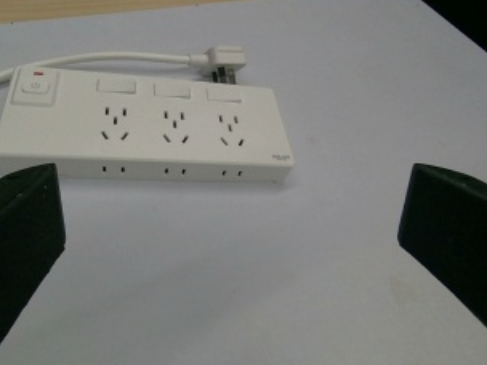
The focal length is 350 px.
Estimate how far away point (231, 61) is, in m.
0.312
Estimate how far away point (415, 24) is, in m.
0.504
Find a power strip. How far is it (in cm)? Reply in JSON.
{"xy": [119, 127], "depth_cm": 25.1}
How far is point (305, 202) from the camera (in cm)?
27.9
